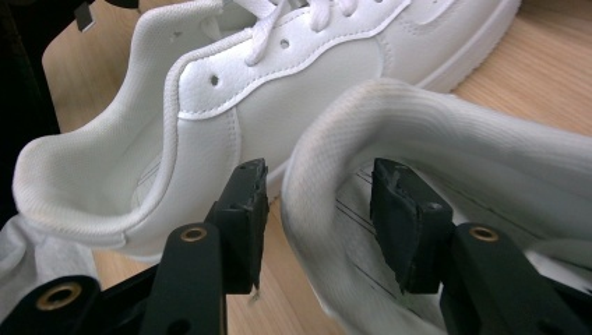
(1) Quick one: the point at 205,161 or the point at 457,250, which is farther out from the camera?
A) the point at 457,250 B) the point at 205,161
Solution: B
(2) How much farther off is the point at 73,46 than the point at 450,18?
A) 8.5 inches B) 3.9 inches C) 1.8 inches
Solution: A
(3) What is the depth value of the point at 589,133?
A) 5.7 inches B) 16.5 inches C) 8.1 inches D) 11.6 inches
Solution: A
